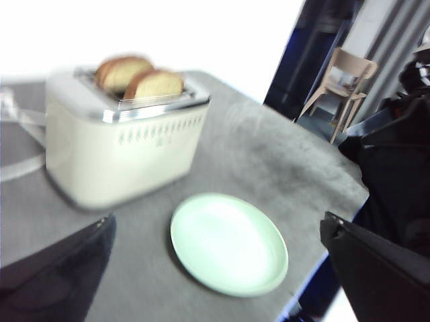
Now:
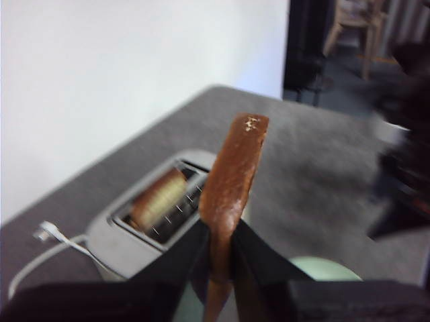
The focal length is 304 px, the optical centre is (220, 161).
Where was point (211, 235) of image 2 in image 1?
on the gripper
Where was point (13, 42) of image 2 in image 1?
out of view
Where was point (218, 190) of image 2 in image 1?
moved
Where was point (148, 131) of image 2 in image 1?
hidden
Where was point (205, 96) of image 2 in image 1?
[191, 75]
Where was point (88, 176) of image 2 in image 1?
hidden
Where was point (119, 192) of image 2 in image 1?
hidden
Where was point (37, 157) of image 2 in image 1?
[19, 39]
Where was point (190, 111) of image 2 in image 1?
hidden
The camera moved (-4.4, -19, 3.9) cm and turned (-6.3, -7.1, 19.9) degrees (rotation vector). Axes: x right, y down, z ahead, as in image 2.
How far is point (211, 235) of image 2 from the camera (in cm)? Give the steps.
In image 1: it moves with the camera, so can't triangulate
Depth by eye ≈ 11.0 cm
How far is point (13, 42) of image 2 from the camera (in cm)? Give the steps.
In image 1: out of view, so can't triangulate
Depth by eye ≈ 57.7 cm
